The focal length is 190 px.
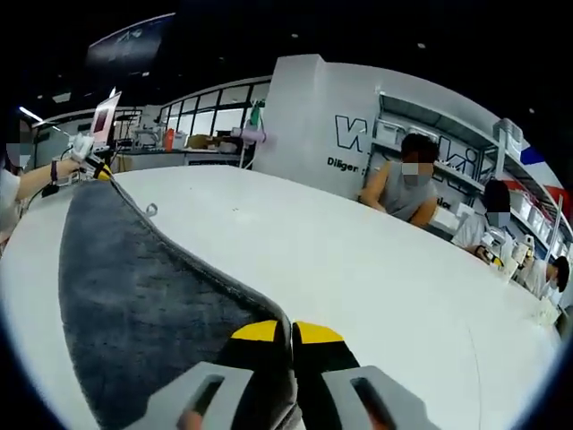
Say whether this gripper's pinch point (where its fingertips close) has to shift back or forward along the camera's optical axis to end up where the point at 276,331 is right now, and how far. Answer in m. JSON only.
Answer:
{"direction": "back", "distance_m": 0.036}

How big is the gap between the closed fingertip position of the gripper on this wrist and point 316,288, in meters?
0.091

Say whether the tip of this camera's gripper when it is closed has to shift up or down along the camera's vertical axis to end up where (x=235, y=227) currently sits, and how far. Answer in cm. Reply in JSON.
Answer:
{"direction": "up", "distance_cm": 6.0}

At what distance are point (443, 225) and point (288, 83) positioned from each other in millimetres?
2787

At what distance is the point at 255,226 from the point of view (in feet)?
1.117

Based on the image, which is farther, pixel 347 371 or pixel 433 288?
pixel 433 288

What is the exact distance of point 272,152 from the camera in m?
2.637

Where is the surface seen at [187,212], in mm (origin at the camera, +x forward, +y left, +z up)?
(338, 198, 36)

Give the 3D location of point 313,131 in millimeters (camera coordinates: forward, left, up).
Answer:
(2311, -365, 1367)

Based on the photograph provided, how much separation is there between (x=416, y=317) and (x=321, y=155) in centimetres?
246.8

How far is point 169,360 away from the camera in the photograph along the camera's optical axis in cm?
8.7

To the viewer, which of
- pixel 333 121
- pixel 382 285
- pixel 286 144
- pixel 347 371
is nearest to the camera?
pixel 347 371

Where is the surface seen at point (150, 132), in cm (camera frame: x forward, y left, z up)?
(292.0, 301.1, 218.2)

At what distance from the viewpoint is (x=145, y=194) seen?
384 mm

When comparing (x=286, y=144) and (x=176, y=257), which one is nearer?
(x=176, y=257)

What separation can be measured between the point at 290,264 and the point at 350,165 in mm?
2311

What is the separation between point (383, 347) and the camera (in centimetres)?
14.1

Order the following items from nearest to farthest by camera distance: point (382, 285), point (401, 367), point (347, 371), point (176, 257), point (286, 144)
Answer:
point (347, 371)
point (401, 367)
point (176, 257)
point (382, 285)
point (286, 144)

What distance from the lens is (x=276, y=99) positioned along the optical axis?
2.388m

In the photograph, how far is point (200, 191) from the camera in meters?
0.487

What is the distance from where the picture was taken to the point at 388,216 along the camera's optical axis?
2.217 feet

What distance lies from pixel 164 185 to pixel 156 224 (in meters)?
0.290

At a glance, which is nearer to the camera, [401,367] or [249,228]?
[401,367]

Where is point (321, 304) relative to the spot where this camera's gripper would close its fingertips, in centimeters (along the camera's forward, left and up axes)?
(6.3, -2.6, -2.4)

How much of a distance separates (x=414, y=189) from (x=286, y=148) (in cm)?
199.9

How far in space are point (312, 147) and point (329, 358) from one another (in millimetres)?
2626

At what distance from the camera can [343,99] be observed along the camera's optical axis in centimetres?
201.0
